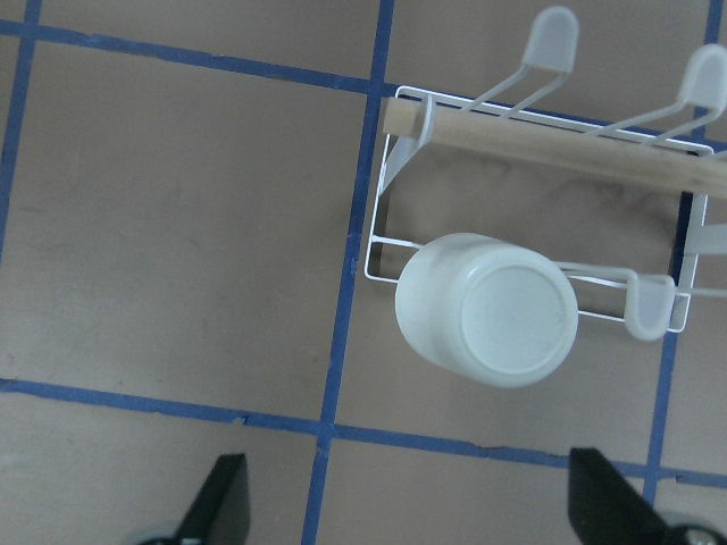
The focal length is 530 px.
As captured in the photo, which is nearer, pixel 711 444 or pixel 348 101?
pixel 348 101

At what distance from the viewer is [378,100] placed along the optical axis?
0.360m

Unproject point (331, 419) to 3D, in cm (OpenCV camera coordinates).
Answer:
(-2.4, 10.1, 36.8)

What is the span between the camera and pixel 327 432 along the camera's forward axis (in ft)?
1.208

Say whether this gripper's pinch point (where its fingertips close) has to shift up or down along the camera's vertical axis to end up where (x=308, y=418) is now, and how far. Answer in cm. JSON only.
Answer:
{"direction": "down", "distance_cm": 4.3}

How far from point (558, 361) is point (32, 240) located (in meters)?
0.334

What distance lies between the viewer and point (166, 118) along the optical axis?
0.351 meters

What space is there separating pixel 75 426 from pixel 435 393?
248 millimetres

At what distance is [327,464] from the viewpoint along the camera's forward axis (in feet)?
1.213

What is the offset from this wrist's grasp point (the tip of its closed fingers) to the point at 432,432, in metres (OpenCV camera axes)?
(0.035, 0.053, 0.212)

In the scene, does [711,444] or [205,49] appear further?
[711,444]

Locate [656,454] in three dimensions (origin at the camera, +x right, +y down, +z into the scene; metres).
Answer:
(0.210, 0.131, 0.380)

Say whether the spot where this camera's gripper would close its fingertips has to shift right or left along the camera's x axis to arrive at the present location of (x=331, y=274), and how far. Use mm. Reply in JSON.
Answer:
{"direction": "left", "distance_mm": 35}

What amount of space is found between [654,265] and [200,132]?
329 millimetres

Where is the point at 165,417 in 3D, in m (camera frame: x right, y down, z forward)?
(-0.137, 0.098, 0.362)

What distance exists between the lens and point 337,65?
0.357m

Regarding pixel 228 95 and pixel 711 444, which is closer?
pixel 228 95

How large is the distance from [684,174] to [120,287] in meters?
0.329

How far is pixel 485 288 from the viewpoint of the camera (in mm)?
210

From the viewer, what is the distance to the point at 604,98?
1.200 ft

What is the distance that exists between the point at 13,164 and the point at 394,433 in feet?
1.030

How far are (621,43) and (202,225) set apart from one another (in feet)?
1.030

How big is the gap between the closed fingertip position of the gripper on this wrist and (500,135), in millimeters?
120

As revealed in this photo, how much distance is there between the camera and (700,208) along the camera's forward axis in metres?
0.373

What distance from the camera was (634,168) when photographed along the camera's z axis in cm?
19.8
